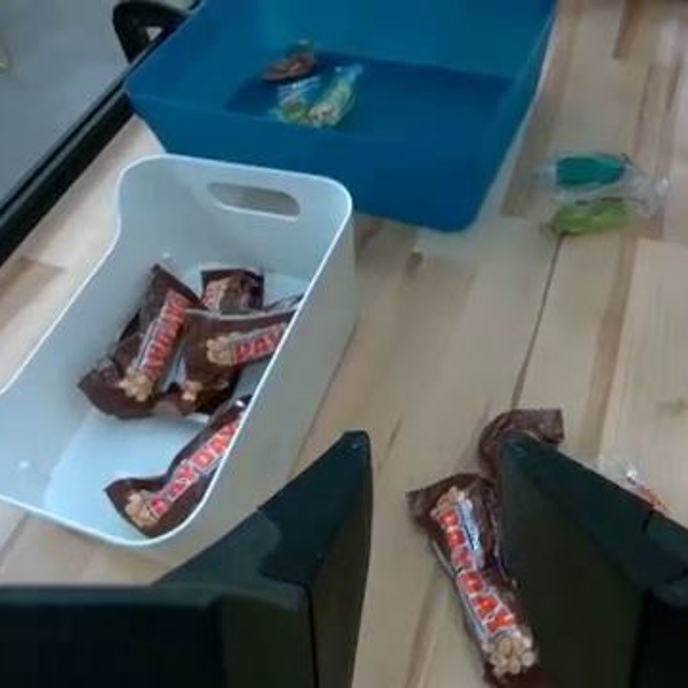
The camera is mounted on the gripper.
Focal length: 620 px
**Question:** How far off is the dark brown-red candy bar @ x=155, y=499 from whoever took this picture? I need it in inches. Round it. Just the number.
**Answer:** 11

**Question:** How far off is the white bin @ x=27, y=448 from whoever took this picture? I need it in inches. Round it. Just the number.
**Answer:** 12

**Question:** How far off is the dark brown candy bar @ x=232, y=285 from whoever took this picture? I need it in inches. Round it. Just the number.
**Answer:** 14

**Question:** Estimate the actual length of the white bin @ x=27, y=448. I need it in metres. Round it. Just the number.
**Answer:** 0.22

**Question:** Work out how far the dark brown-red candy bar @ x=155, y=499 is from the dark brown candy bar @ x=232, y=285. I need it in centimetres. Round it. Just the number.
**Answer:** 13

